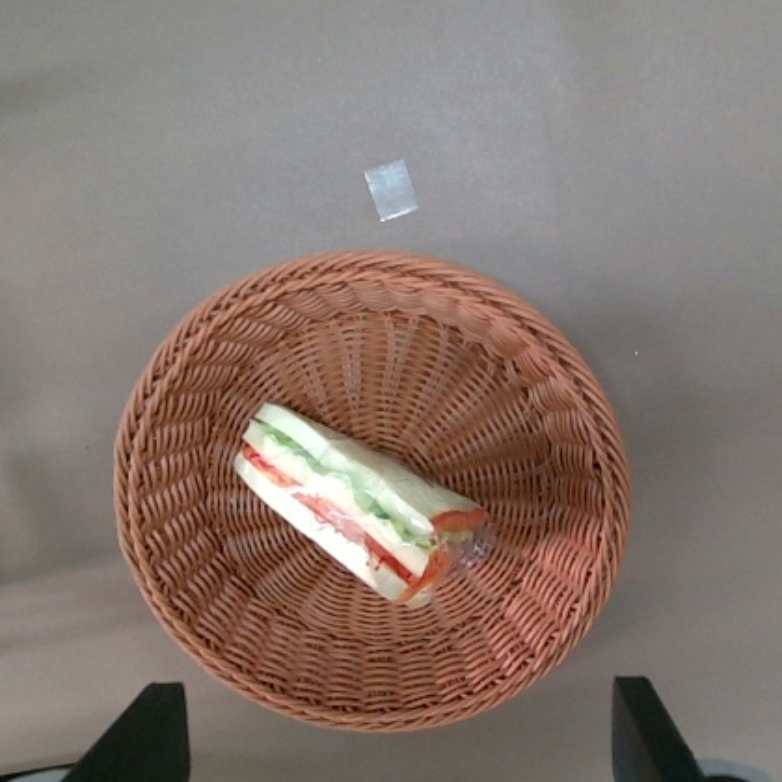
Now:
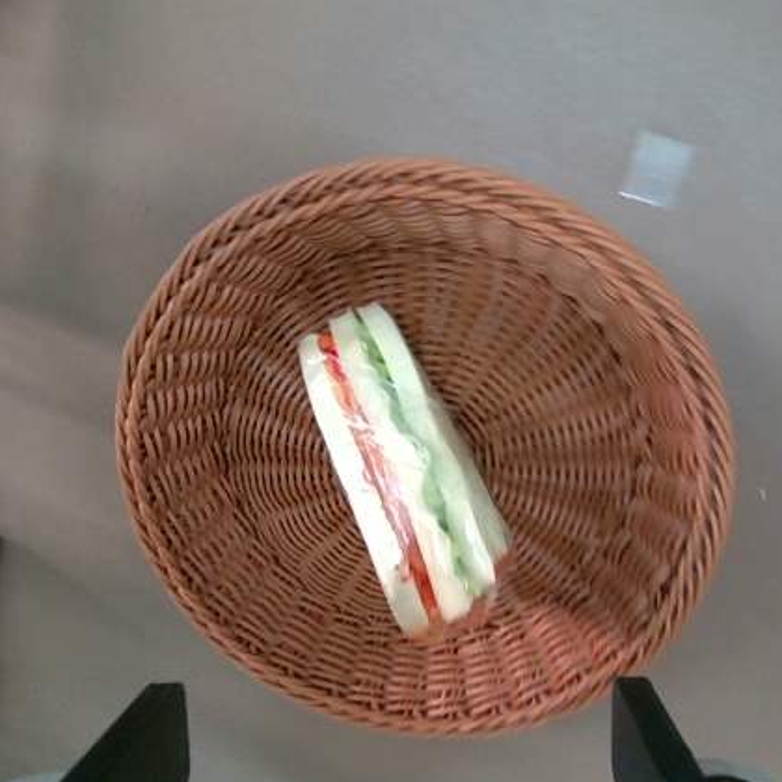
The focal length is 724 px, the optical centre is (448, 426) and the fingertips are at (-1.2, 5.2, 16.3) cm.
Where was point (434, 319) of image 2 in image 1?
[314, 387]
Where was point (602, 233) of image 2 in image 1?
[367, 256]
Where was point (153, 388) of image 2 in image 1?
[157, 561]
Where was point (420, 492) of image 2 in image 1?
[354, 504]
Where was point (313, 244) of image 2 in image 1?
[200, 393]
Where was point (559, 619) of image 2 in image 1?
[556, 541]
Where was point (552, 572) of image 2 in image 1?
[527, 512]
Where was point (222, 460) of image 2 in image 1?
[246, 587]
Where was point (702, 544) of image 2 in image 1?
[595, 416]
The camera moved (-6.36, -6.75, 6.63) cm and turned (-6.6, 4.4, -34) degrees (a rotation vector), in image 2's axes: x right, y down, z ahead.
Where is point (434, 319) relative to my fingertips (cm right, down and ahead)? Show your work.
Same point in image 1: (314, 387)
Lens distortion: small
Without the rotation = (314, 387) rotated by (6.6, -4.4, 34) degrees = (327, 219)
Disparity in x = 327 - 434 = -107 px
Pixels from centre = 327 - 448 = -121 px
Depth = (focal length * move right - pixels from centre * move ahead) / disparity = (724 * (-6.36) - (-121) * 6.63) / (-107) = (-4604.64 - (-802.23)) / (-107) = -3802.41 / (-107) = 35.5 cm
Right of the camera = (x - centre x) * depth / focal length = (434 - 448) * 35.5 / 724 = -0.7 cm
Down from the camera = (y - centre y) * depth / focal length = (319 - 426) * 35.5 / 724 = -5.2 cm
Offset = (right, down, depth) - fingertips = (-0.7, -5.2, 35.5) - (-1.2, 5.2, 16.3) = (0.5, -10.4, 19.2) cm
Would the fingertips close on that exact spot? no
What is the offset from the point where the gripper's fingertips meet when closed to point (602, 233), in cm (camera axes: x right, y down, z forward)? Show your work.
Same point in image 1: (367, 256)
Lens distortion: small
Without the rotation = (367, 256) rotated by (6.6, -4.4, 34) degrees = (448, 135)
Disparity in x = 448 - 602 = -154 px
Pixels from centre = 448 - 448 = 0 px
Depth = (focal length * move right - pixels from centre * move ahead) / disparity = (724 * (-6.36) - 0 * 6.63) / (-154) = (-4604.64 - 0) / (-154) = -4604.64 / (-154) = 29.9 cm
Right of the camera = (x - centre x) * depth / focal length = (602 - 448) * 29.9 / 724 = 6.4 cm
Down from the camera = (y - centre y) * depth / focal length = (233 - 426) * 29.9 / 724 = -8.0 cm
Offset = (right, down, depth) - fingertips = (6.4, -8.0, 29.9) - (-1.2, 5.2, 16.3) = (7.6, -13.2, 13.6) cm
Would the fingertips close on that exact spot? no
